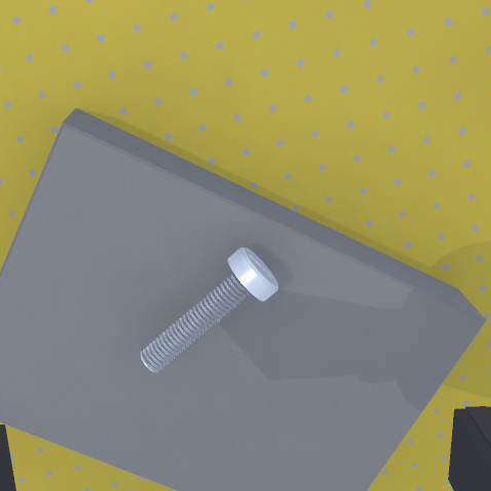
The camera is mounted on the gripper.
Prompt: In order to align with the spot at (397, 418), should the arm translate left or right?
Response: Right

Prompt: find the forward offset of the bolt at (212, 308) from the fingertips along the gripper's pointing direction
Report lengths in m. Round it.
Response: 0.08 meters

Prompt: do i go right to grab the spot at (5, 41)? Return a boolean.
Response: False

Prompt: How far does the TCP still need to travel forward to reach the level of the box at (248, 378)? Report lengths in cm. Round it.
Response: 9 centimeters

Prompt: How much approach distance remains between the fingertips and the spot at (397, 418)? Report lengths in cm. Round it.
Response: 9 centimeters

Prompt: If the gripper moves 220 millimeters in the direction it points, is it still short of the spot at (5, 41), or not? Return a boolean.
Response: False

